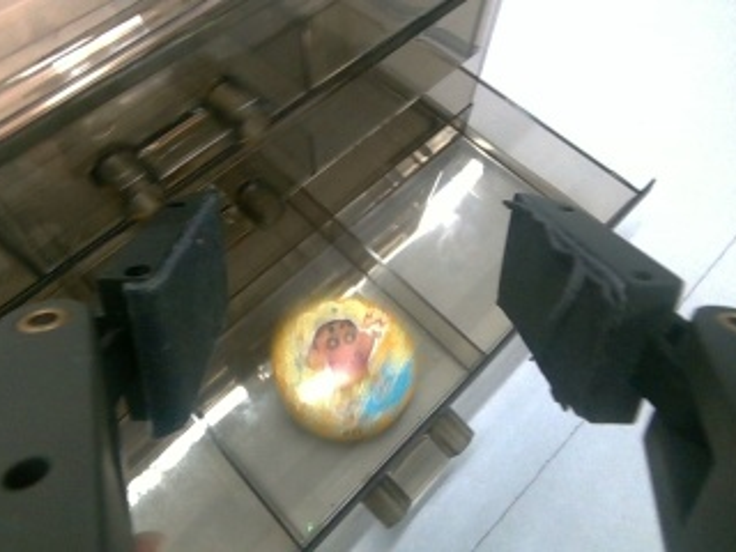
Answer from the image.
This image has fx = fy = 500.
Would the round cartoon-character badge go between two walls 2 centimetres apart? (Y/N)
N
